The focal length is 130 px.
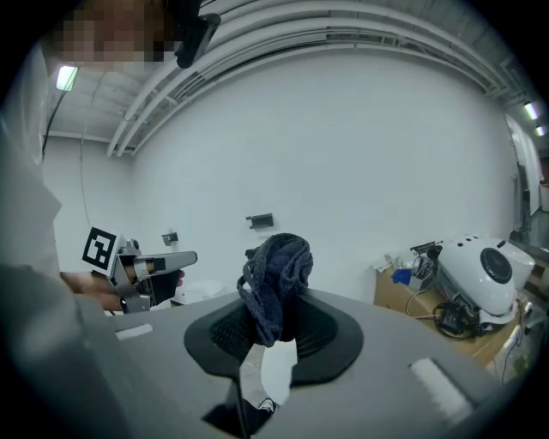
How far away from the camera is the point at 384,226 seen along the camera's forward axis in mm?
737

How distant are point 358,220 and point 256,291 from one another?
2.996ft

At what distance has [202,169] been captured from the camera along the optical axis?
3.464 feet

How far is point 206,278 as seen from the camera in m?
1.22

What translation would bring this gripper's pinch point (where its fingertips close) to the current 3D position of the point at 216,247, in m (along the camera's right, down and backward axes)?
(-0.522, 0.159, -1.014)

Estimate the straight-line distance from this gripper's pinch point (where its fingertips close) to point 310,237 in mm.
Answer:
827

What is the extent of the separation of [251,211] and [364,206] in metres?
0.81

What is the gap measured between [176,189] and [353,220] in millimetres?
1688

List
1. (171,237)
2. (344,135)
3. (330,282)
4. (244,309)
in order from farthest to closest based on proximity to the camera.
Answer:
1. (171,237)
2. (330,282)
3. (344,135)
4. (244,309)

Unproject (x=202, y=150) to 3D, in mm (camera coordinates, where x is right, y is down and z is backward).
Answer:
(-675, -699, -1036)

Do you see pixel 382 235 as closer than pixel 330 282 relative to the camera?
Yes

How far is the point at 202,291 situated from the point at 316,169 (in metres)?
1.24

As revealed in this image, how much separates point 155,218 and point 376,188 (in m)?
2.36

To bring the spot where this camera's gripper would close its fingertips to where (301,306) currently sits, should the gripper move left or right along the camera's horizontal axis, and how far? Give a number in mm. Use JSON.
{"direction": "right", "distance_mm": 26}

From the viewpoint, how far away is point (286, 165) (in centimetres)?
86.6

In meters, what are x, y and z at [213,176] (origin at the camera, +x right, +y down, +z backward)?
(-0.536, -0.422, -1.034)

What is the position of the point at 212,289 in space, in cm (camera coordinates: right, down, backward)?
(-48.0, 50.6, -88.7)

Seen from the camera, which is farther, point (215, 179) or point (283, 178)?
point (215, 179)

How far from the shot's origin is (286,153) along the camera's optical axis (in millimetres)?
852

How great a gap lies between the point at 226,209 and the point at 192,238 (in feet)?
1.78

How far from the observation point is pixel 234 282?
3.684ft

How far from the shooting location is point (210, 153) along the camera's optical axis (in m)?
1.02

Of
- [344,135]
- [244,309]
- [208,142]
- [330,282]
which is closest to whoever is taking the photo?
[244,309]

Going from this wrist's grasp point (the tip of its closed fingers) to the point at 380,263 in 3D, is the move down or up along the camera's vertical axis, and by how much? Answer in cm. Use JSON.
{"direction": "down", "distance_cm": 21.6}

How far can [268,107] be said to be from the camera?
0.83 m

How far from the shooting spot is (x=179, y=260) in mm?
181
